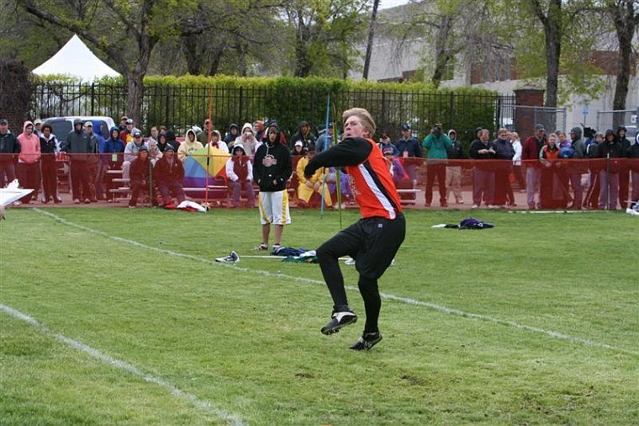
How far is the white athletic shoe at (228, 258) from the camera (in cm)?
1475.0
